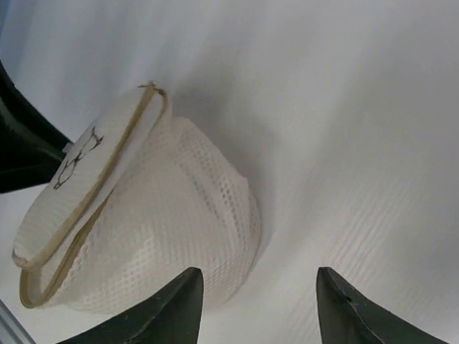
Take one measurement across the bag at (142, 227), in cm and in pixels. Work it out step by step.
True size ≈ 14.6 cm
Edges: (66, 304), (219, 151)
Apparent size = √((219 − 66)² + (304 − 151)²) = 216 px
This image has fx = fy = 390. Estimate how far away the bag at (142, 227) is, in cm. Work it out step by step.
Distance = focal length × true size ÷ apparent size = 390 × 14.6 ÷ 216 = 26.4 cm
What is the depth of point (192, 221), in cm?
26.4
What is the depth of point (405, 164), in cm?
26.1
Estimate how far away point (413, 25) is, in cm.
25.6
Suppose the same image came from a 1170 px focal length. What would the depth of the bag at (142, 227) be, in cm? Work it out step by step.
Distance = focal length × true size ÷ apparent size = 1170 × 14.6 ÷ 216 = 79.1 cm
